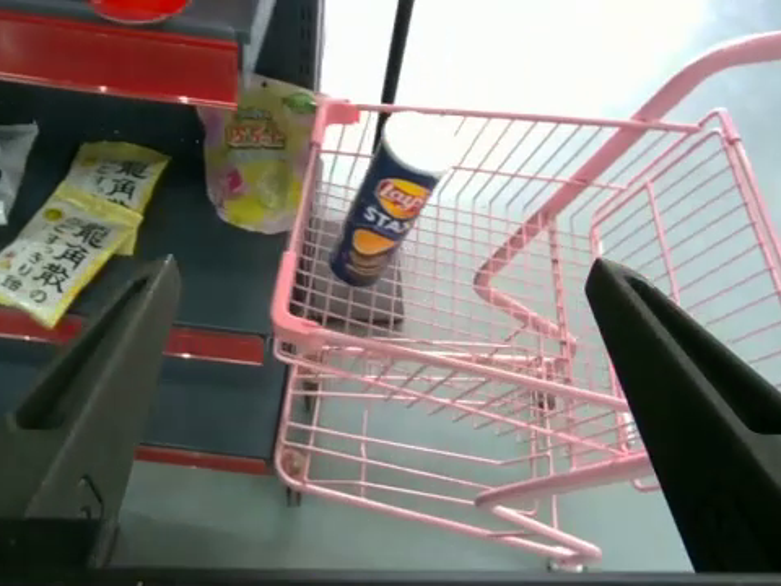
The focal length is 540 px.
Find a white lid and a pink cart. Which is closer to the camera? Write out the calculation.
White lid: pixel (415, 137), depth ≈ 46.5 cm
Pink cart: pixel (394, 438), depth ≈ 113.9 cm
Comparison: 46.5 < 113.9
Answer: white lid
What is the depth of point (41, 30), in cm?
32.6
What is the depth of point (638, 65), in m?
2.036
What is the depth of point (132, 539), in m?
1.003
